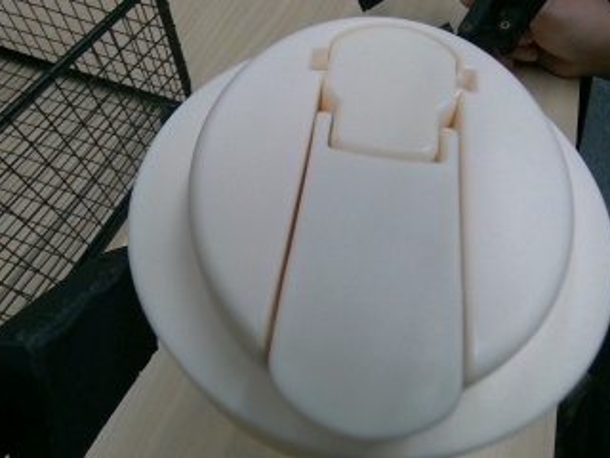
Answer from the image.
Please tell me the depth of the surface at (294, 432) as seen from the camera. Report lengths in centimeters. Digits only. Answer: 5.0
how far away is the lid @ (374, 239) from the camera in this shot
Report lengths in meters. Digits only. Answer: 0.051
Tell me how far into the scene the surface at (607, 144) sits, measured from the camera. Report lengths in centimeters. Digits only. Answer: 111.7
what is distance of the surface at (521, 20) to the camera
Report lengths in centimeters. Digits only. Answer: 23.9
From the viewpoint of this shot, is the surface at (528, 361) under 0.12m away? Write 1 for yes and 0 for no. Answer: 1
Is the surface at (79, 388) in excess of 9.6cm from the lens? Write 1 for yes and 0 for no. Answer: 0
